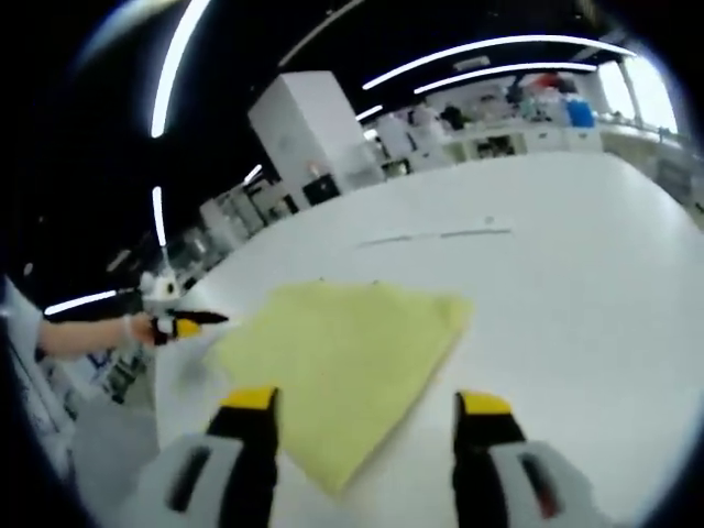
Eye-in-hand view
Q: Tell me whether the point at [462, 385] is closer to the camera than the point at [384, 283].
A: yes
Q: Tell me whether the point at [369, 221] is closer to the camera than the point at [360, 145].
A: yes
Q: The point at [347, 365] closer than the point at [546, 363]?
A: no
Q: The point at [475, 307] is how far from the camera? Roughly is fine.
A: 21 cm
